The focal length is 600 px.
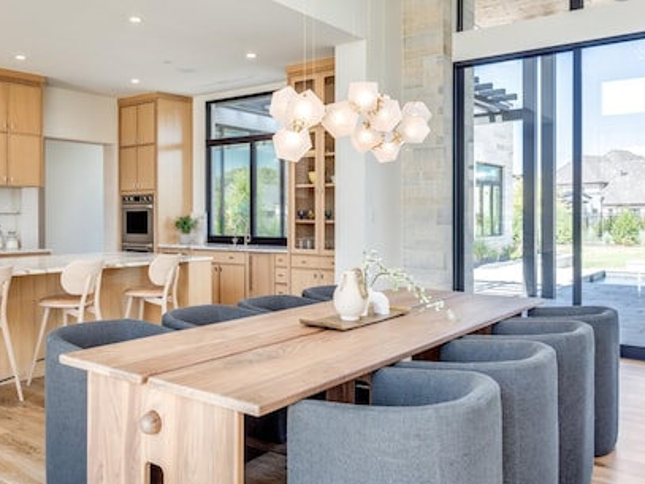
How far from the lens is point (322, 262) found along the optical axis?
6121mm

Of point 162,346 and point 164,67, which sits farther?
point 164,67

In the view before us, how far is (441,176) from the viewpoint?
611 cm

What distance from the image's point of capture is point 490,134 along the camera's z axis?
6.16 metres

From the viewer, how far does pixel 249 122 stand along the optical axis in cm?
763

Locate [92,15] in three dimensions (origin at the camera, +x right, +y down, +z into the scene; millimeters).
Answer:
(-1812, -1791, 4516)

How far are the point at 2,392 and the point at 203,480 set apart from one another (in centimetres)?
286

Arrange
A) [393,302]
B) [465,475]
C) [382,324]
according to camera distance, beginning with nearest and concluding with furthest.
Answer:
[465,475]
[382,324]
[393,302]

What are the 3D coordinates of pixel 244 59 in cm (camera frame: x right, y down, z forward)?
(-80, -187, 603)

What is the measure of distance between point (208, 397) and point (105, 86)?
633 centimetres

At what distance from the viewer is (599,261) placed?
18.3ft

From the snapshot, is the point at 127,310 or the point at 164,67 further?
the point at 164,67

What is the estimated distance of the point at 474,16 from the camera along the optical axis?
20.3 feet

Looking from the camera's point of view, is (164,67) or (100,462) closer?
(100,462)

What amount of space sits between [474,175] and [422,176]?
553 millimetres

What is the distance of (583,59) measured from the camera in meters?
5.54

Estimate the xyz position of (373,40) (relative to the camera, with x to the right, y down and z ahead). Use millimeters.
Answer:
(464, -1867, 5567)

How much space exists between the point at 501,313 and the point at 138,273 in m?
3.10

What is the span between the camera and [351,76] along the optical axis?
5543mm

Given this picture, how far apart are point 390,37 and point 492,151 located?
4.96 ft

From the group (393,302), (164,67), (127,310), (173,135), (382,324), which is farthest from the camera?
(173,135)

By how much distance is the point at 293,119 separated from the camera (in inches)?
119

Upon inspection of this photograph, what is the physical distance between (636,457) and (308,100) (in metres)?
2.46
